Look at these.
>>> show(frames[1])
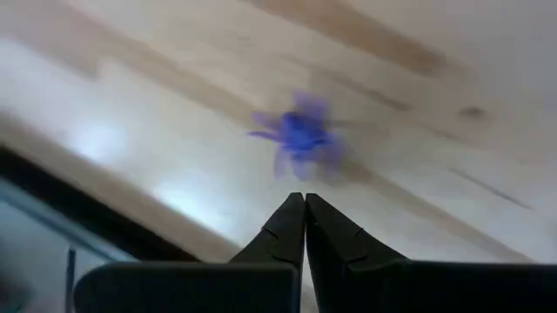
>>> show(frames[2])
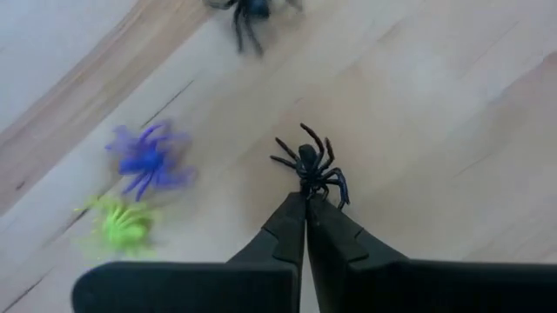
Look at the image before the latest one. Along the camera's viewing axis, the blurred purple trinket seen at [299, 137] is 10.2 centimeters out.
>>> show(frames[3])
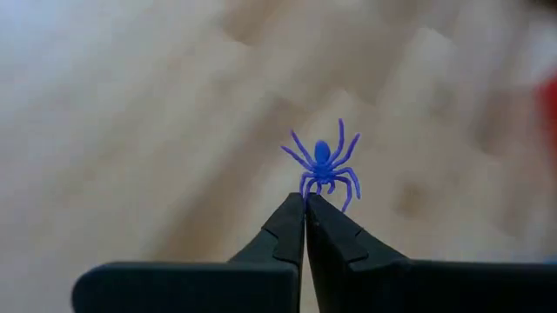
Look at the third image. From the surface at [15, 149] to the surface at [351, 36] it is 29.0 centimeters.
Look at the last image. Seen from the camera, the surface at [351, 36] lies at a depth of 28.4 centimeters.
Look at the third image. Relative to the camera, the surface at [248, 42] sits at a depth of 25.1 centimeters.
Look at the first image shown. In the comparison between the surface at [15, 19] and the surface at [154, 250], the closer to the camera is the surface at [15, 19].
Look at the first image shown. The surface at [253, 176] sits 11.6 centimeters from the camera.
